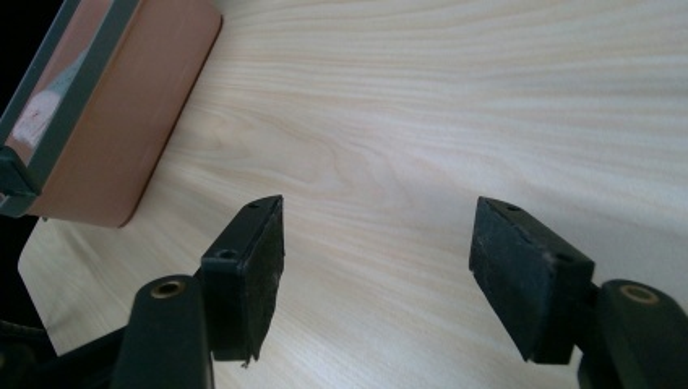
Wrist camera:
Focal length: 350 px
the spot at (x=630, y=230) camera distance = 12.4 cm
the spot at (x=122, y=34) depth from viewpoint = 28.8 cm
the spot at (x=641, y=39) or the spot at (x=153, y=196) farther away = the spot at (x=153, y=196)
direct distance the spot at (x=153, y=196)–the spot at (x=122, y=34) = 14.0 cm
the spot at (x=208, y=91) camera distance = 33.1 cm
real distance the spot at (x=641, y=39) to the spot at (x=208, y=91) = 31.4 cm
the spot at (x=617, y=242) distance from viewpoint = 12.5 cm
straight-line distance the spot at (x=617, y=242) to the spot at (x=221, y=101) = 29.6 cm
